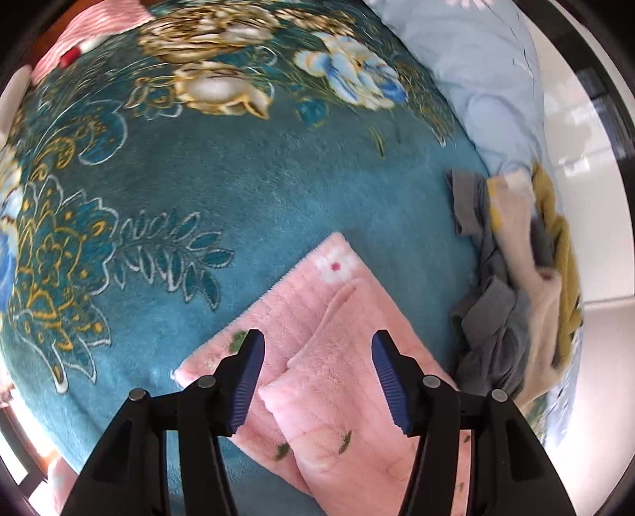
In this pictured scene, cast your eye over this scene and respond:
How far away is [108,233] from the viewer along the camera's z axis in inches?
5.44

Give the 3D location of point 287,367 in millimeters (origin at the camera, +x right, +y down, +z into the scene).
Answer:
(-20, 68, 160)

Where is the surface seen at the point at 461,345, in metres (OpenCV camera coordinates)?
(0.187, 0.098, 0.263)

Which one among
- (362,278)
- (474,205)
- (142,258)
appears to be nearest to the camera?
(142,258)

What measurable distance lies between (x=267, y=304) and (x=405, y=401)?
119 millimetres

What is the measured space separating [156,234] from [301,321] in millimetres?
128

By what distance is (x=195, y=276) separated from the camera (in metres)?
0.164

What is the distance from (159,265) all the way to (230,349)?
0.267ft

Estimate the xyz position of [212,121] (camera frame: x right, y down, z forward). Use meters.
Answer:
(-0.099, -0.142, 0.186)

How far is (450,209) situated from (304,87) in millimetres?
247

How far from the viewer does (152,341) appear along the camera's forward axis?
0.469 feet

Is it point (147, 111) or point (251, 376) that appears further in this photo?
point (147, 111)

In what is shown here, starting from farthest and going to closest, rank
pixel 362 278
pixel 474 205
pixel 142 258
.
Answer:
pixel 474 205 → pixel 362 278 → pixel 142 258

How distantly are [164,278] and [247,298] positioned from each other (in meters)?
0.066

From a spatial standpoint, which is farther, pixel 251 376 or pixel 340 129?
pixel 340 129

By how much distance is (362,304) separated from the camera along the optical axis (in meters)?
0.180

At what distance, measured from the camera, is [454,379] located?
24.4 cm

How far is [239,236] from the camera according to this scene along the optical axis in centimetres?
18.2

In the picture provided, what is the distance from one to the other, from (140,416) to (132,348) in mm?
115

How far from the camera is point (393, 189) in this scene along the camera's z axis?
25.2 cm

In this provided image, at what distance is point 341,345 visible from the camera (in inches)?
6.41

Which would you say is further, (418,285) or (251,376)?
(418,285)

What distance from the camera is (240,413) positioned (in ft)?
0.233
